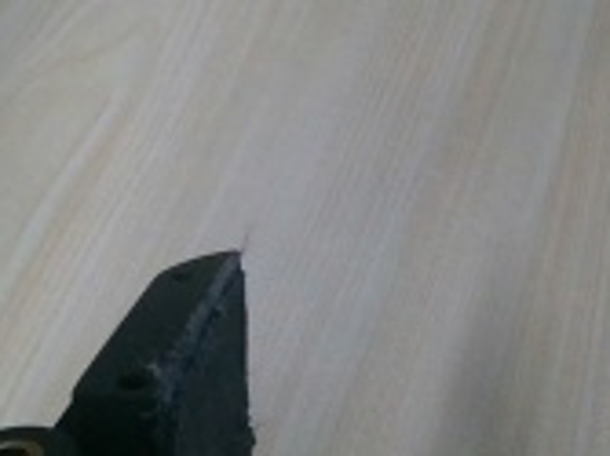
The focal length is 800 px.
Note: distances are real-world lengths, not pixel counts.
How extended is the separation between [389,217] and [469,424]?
5.7 centimetres

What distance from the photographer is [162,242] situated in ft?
0.662

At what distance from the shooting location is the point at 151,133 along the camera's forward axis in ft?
0.730

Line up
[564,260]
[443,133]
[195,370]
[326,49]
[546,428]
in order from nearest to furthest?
[195,370], [546,428], [564,260], [443,133], [326,49]

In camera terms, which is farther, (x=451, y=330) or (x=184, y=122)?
(x=184, y=122)

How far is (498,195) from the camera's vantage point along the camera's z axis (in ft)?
0.646

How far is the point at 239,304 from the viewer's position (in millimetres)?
104

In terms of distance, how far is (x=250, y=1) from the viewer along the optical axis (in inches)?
9.75

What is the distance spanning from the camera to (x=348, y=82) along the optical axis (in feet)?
0.736

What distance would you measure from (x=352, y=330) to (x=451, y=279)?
0.087 ft

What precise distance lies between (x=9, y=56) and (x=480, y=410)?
173 mm

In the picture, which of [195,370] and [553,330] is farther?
[553,330]

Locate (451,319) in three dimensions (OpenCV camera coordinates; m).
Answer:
(0.034, 0.021, 0.180)

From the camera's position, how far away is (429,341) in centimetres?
17.8

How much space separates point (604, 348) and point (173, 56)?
14.6 cm

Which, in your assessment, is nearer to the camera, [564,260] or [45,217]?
[564,260]

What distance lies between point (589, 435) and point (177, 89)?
0.474ft

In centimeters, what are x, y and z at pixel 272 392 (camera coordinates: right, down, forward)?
(-0.7, 3.7, 17.6)

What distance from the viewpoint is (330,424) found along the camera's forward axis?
170 millimetres

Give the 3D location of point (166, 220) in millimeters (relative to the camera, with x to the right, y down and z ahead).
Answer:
(-35, -2, 206)

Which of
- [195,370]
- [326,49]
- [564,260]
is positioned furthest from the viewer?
[326,49]

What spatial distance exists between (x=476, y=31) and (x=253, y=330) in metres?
0.111

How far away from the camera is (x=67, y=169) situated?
0.718 feet
